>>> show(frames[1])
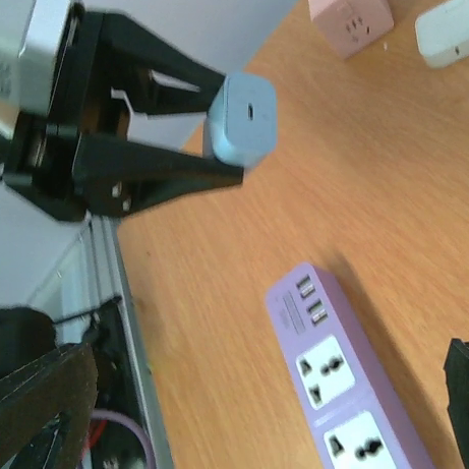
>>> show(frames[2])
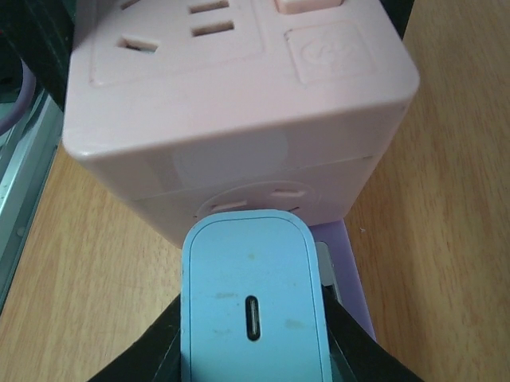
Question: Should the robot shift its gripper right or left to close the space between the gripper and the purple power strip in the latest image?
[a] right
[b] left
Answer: [a]

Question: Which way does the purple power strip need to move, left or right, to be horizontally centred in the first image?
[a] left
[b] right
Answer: [a]

